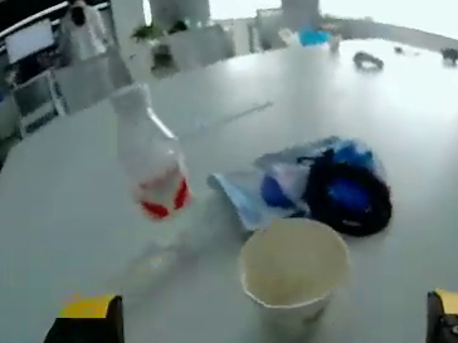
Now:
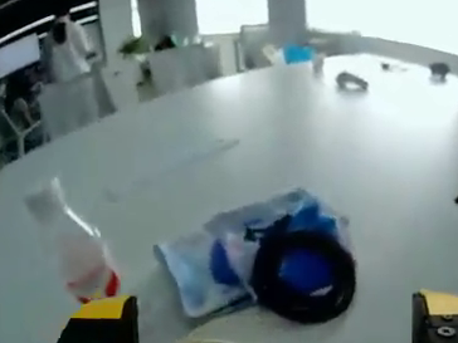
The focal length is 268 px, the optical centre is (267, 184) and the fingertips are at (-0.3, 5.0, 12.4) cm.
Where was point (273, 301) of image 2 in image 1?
[324, 216]
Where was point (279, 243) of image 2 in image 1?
[327, 171]
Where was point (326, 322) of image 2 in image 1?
[371, 235]
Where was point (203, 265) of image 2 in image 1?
[255, 194]
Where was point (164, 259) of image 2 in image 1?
[220, 186]
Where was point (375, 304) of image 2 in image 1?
[409, 229]
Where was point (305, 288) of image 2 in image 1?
[351, 207]
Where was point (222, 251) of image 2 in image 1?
[273, 181]
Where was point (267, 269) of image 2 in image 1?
[318, 190]
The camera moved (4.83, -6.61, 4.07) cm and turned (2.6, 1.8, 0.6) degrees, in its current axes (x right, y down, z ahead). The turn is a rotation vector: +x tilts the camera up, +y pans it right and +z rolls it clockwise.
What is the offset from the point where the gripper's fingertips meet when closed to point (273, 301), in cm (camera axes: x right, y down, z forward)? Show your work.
Match in image 1: (324, 216)
Lens distortion: too large to triangulate
Depth by eye ~ 23.9 cm
Right of the camera ~ 0.6 cm
Down from the camera ~ 11.2 cm
Offset = (right, down, depth) - fingertips = (0.6, 11.2, 23.9) - (-0.3, 5.0, 12.4) = (0.9, 6.2, 11.5) cm
Between the fingers? no
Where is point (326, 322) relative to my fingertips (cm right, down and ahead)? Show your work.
Match in image 1: (371, 235)
Lens distortion: too large to triangulate
Depth by eye ~ 23.4 cm
Right of the camera ~ 5.8 cm
Down from the camera ~ 13.5 cm
Offset = (right, down, depth) - fingertips = (5.8, 13.5, 23.4) - (-0.3, 5.0, 12.4) = (6.1, 8.5, 11.0) cm
Between the fingers? no
